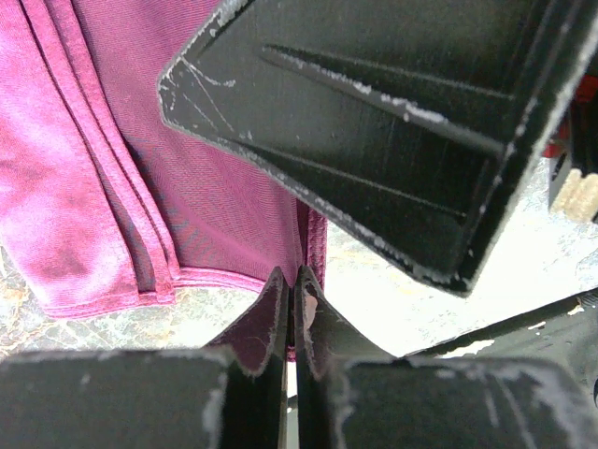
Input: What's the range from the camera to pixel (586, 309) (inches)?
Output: Its depth is about 7.9 in.
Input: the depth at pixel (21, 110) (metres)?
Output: That's 0.156 m.
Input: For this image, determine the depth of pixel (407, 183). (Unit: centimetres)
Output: The camera is 7.1 cm from pixel (407, 183).
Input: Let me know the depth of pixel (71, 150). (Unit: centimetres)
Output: Around 16.3 cm.
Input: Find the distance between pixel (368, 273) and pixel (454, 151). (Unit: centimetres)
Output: Close to 13.8 cm.
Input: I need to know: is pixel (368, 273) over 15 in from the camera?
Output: No
